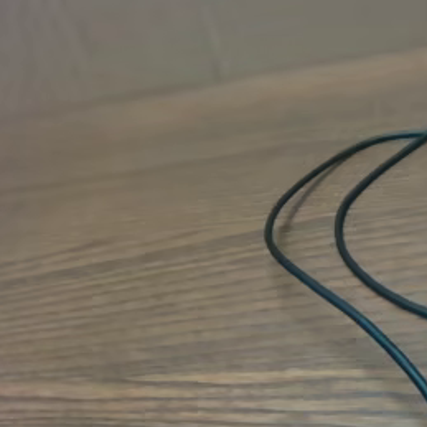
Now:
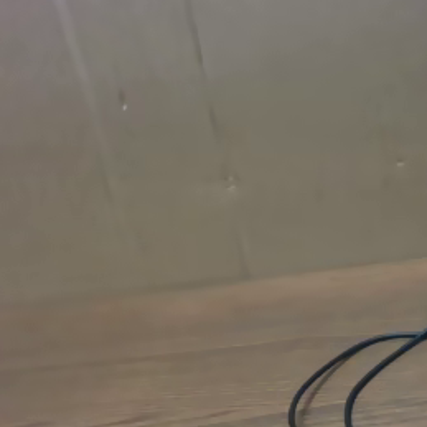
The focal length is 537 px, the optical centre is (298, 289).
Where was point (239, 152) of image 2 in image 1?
out of view
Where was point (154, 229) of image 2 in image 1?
[97, 20]
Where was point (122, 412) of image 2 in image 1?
[72, 239]
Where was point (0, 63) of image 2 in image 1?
out of view
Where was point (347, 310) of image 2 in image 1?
[337, 110]
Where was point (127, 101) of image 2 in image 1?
out of view
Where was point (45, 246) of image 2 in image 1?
out of view
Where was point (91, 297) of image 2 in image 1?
[36, 113]
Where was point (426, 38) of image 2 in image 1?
out of view
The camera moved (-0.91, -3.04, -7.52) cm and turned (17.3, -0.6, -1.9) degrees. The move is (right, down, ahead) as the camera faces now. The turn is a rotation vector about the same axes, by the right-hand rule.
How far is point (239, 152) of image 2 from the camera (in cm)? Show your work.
Same point in image 1: out of view, so can't triangulate
Depth by eye ≈ 59.9 cm
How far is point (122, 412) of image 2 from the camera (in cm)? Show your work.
Same point in image 1: (72, 239)
Lens distortion: small
Corrected for the turn = (72, 239) rotated by (-17.3, 0.6, 1.9) degrees = (74, 395)
Parallax in x = 74 - 122 = -48 px
Pixels from centre = 74 - 298 = -224 px
Depth = (focal length * move right - pixels from centre * move ahead) / parallax = (537 * (-0.91) - (-224) * (-7.52)) / (-48) = (-488.67 - 1684.48) / (-48) = -2173.15 / (-48) = 45.3 cm
